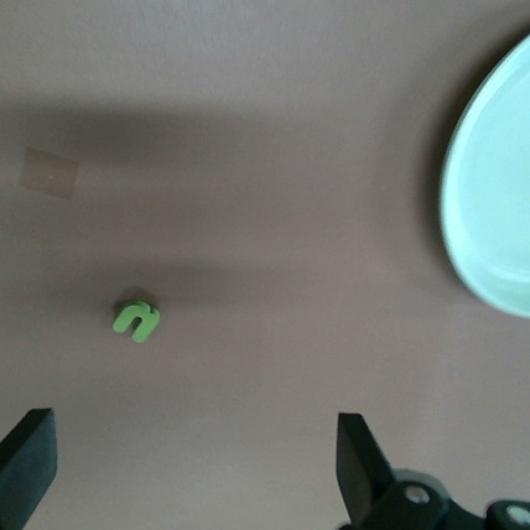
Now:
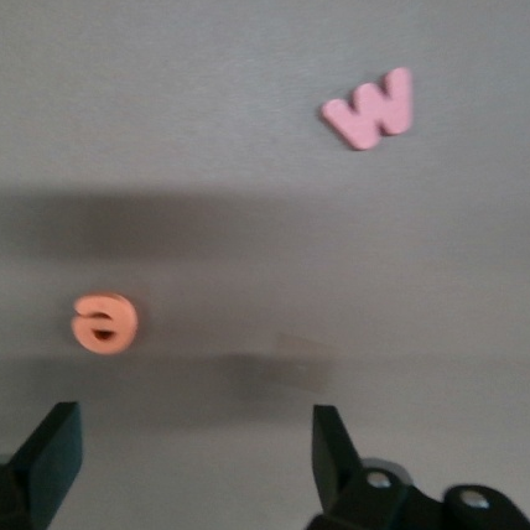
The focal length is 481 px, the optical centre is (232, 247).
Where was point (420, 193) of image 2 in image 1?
[133, 34]
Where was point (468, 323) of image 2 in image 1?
[182, 147]
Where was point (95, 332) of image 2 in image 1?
out of view
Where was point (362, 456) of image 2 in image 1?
[106, 251]
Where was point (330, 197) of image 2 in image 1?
[57, 33]
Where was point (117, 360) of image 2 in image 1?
out of view
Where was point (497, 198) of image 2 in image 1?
[198, 42]
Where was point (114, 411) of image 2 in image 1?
out of view
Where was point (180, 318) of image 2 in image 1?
out of view
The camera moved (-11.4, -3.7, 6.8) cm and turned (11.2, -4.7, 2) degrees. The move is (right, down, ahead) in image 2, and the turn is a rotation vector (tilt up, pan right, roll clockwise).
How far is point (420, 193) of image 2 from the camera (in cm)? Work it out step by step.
In image 1: (133, 34)
Lens distortion: small
Without the rotation = (133, 34) rotated by (-11.2, 4.7, -2) degrees = (173, 143)
Shift in x = 173 - 420 = -247 px
Pixels from centre = 173 - 232 = -59 px
Depth = (focal length * move right - pixels from centre * move ahead) / shift = (481 * (-11.4) - (-59) * 6.8) / (-247) = (-5483.4 - (-401.2)) / (-247) = -5082.2 / (-247) = 20.6 cm
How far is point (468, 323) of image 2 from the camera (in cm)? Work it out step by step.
In image 1: (182, 147)
Lens distortion: small
Without the rotation = (182, 147) rotated by (-11.2, 4.7, -2) degrees = (221, 244)
Shift in x = 221 - 468 = -247 px
Pixels from centre = 221 - 232 = -11 px
Depth = (focal length * move right - pixels from centre * move ahead) / shift = (481 * (-11.4) - (-11) * 6.8) / (-247) = (-5483.4 - (-74.8)) / (-247) = -5408.6 / (-247) = 21.9 cm
